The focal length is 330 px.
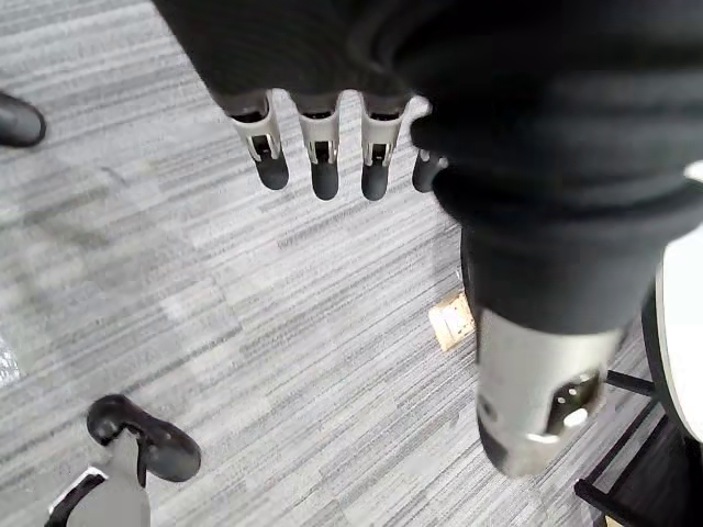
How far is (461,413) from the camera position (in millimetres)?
782

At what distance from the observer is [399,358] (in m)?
0.69

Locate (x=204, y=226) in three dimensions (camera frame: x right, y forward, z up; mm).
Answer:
(-242, 513, 71)

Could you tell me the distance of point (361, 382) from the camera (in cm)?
65.6

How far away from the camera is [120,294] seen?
47.5 centimetres

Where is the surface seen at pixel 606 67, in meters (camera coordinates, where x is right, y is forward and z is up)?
(0.029, 0.039, 0.024)

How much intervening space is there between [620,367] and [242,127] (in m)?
1.40

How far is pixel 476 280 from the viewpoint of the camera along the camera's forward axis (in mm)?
68

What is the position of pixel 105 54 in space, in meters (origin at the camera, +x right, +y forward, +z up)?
(-0.354, 0.457, 0.303)

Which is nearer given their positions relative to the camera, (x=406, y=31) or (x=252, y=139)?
(x=406, y=31)

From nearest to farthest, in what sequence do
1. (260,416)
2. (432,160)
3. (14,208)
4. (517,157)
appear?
(517,157)
(432,160)
(14,208)
(260,416)

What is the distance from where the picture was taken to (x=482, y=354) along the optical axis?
0.241 ft

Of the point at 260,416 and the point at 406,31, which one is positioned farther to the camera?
the point at 260,416

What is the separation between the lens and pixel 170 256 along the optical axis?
19.59 inches

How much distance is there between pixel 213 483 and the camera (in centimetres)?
54.9

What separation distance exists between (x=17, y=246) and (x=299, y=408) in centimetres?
47.2

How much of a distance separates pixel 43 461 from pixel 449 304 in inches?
28.47

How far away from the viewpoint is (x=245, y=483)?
22.49 inches

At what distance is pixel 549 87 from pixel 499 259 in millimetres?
27

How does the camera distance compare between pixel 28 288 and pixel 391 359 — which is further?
pixel 391 359

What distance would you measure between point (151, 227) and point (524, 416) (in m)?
0.55

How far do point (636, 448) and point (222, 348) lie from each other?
56.12 inches

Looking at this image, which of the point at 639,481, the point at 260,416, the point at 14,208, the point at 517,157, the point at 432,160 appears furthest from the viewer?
the point at 639,481
